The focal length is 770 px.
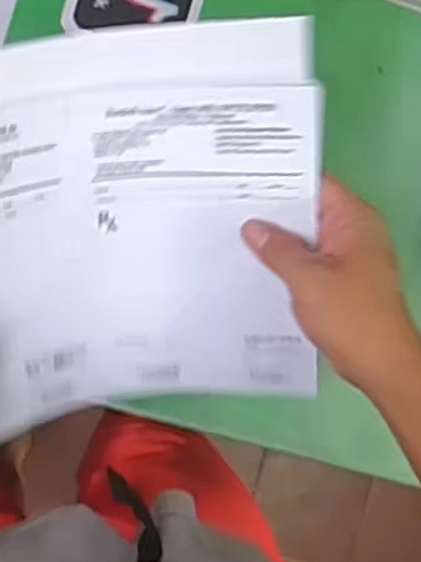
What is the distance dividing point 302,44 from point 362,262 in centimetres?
11.9

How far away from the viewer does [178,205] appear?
0.45 meters

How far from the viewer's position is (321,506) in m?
1.41

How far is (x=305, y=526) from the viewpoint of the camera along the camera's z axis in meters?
1.42

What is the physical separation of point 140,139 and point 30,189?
0.07m

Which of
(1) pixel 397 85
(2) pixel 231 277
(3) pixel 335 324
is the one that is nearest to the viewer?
(3) pixel 335 324

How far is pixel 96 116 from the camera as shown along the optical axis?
422 mm

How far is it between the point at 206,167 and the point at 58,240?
100 millimetres

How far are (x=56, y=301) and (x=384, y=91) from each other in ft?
0.96

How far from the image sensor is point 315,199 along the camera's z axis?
0.44m

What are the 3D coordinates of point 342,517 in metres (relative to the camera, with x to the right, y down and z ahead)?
(0.220, 0.396, 1.388)

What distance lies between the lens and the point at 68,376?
1.677 ft

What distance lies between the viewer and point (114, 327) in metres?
0.50

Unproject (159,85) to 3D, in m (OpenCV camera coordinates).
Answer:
(-0.028, -0.108, 0.414)

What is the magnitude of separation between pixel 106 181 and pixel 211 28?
4.22 inches

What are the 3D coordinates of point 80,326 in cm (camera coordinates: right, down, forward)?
(-8.4, 2.8, 49.4)

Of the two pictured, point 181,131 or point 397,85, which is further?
point 397,85

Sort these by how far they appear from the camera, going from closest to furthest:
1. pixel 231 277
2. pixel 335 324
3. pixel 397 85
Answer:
pixel 335 324 → pixel 231 277 → pixel 397 85

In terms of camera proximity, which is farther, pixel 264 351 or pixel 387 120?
pixel 387 120

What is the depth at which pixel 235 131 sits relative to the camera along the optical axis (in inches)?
16.59

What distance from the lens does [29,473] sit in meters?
1.24

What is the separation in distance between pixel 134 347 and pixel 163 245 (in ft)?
0.27
